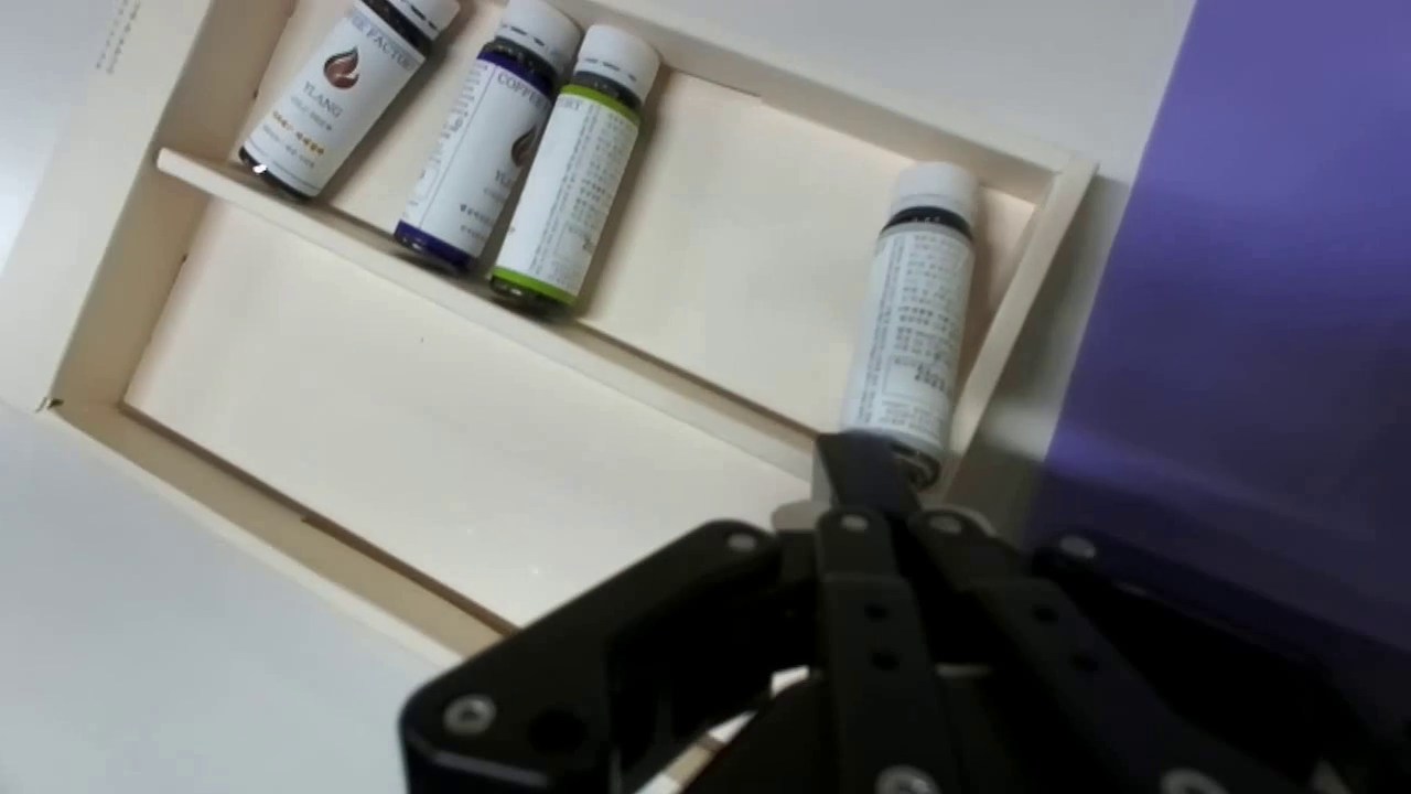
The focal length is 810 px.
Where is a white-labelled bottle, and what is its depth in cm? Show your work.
Position in the image: (915, 321)
Edges: (867, 302), (966, 322)
Apparent size = √((966 − 867)² + (322 − 302)²) = 101 px
Actual size ≈ 2.3 cm
Depth = focal length × actual size / apparent size = 810 × 2.3 / 101 = 18.4 cm
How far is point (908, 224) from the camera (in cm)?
19.5
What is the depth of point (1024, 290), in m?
0.186
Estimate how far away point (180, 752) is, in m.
0.258
